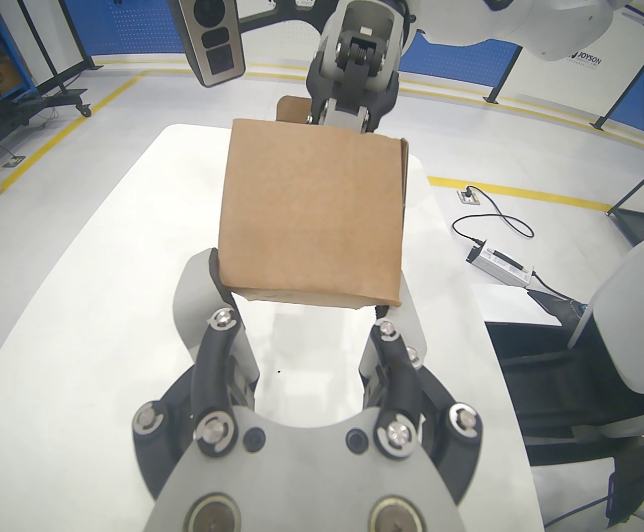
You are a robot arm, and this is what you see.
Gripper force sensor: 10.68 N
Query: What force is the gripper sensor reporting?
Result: 10.68 N
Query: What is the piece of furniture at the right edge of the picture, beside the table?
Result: It is a chair with a dark seat.
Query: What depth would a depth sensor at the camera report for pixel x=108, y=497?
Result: 18.4 cm
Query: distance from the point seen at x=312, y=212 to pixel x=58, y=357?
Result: 33.6 cm
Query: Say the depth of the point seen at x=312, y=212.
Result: 10.0 cm
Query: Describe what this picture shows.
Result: A two-fingered gripper is at a brown cardboard box above a white table, with another robot arm behind it in a workshop-like room.
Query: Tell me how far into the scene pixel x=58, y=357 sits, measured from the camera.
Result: 24.6 cm
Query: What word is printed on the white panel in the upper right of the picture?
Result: Joyson
